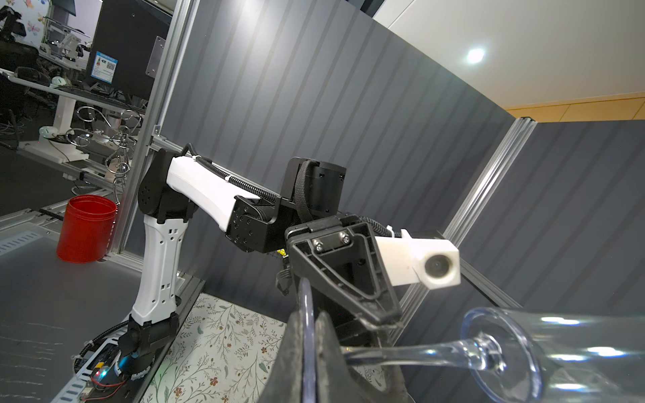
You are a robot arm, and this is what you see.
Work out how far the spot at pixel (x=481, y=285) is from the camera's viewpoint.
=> approximately 66.0 cm
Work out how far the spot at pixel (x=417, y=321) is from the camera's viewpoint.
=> approximately 83.6 cm
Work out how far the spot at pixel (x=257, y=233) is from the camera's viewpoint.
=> approximately 27.5 cm
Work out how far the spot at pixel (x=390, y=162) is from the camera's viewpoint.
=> approximately 74.3 cm
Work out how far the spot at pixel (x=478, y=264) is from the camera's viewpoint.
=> approximately 70.8 cm
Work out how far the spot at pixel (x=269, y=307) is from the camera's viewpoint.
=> approximately 84.7 cm
